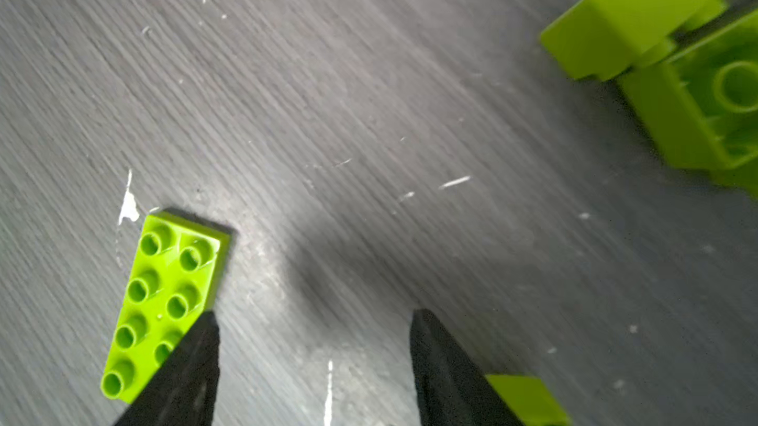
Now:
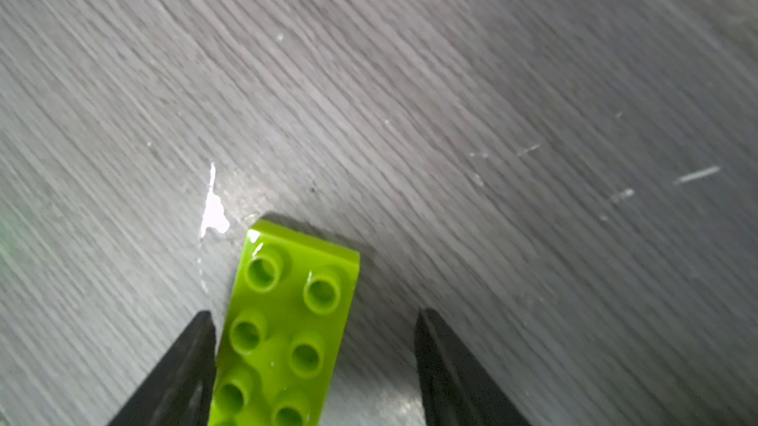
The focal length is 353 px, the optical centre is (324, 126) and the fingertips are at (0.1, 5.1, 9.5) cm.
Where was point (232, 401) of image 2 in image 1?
[125, 341]
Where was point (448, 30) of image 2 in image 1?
[292, 78]
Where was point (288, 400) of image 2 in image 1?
[164, 338]
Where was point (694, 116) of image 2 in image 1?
[452, 141]
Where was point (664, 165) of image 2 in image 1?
[433, 175]
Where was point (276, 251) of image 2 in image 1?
[163, 230]
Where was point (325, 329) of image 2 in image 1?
[193, 287]
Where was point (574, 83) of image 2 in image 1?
[374, 117]
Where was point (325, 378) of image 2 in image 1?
[190, 321]
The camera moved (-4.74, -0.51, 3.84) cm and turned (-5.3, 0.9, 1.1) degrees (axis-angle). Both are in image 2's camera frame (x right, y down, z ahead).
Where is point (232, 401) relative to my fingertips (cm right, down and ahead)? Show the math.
Match in image 1: (125, 341)
Lens distortion: small
Corrected for the turn = (125, 341) rotated by (5.3, -0.9, -1.1) degrees = (132, 304)
Shift in x = 132 − 232 = -100 px
Pixels from centre = 132 − 324 = -192 px
Depth = (focal length × move right − pixels from centre × move ahead) / shift = (353 × (-4.74) − (-192) × 3.84) / (-100) = (-1673.22 − (-737.28)) / (-100) = -935.94 / (-100) = 9.4 cm
Right of the camera ≈ -2.4 cm
Down from the camera ≈ 6.9 cm
Offset = (right, down, depth) − fingertips = (-2.4, 6.9, 9.4) − (0.1, 5.1, 9.5) = (-2.5, 1.8, -0.1) cm
Would the fingertips close on that exact spot? maybe
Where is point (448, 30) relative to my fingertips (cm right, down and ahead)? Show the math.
Match in image 1: (292, 78)
Lens distortion: small
Corrected for the turn = (292, 78) rotated by (5.3, -0.9, -1.1) degrees = (285, 45)
Shift in x = 285 − 448 = -163 px
Pixels from centre = 285 − 324 = -39 px
Depth = (focal length × move right − pixels from centre × move ahead) / shift = (353 × (-4.74) − (-39) × 3.84) / (-163) = (-1673.22 − (-149.76)) / (-163) = -1523.46 / (-163) = 9.3 cm
Right of the camera = (x − centre x) × depth / focal length = (448 − 324) × 9.3 / 353 = 3.3 cm
Down from the camera = (y − centre y) × depth / focal length = (30 − 126) × 9.3 / 353 = -2.5 cm
Offset = (right, down, depth) − fingertips = (3.3, -2.5, 9.3) − (0.1, 5.1, 9.5) = (3.2, -7.6, -0.2) cm
Would the fingertips close on that exact spot? no
